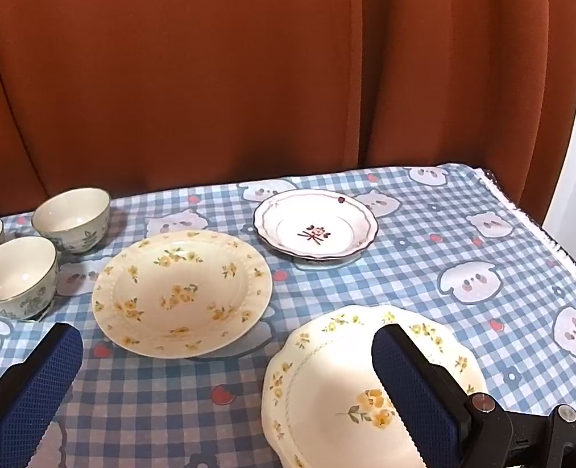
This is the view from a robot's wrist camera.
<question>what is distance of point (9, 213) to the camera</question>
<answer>52.4 centimeters</answer>
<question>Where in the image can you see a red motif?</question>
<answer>(314, 230)</answer>
